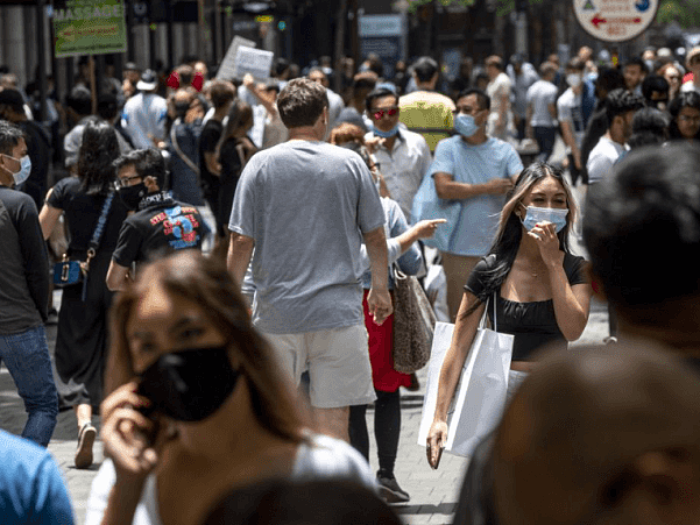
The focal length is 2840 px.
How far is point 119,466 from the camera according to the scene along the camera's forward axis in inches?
177

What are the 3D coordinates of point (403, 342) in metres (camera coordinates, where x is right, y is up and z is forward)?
(0.25, -0.37, 13.24)

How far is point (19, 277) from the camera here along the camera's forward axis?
1343cm

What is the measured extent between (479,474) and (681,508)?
100 centimetres

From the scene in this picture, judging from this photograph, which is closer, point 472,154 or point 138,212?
point 138,212

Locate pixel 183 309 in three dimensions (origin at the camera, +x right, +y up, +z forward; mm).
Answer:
(-281, -79, 4789)

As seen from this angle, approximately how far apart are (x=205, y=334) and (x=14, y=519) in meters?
0.78

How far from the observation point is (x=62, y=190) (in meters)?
15.5

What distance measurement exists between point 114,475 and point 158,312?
29 cm

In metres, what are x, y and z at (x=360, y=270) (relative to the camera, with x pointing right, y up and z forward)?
(0.04, -0.03, 12.16)

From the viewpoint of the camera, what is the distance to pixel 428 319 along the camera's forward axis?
13554 millimetres

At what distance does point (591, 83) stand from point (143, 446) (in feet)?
123

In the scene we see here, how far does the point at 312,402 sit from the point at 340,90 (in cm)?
4294

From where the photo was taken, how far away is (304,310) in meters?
11.8

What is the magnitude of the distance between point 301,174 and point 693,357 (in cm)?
753

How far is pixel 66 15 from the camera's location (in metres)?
27.7

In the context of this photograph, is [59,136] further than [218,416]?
Yes

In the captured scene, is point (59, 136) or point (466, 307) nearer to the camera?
point (466, 307)

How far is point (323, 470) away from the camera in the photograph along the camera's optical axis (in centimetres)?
448

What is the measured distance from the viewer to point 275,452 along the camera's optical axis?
470 cm

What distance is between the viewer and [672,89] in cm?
3327

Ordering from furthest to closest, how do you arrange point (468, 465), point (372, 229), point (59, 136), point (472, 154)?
1. point (59, 136)
2. point (472, 154)
3. point (372, 229)
4. point (468, 465)

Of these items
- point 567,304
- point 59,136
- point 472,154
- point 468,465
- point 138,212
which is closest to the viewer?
point 468,465
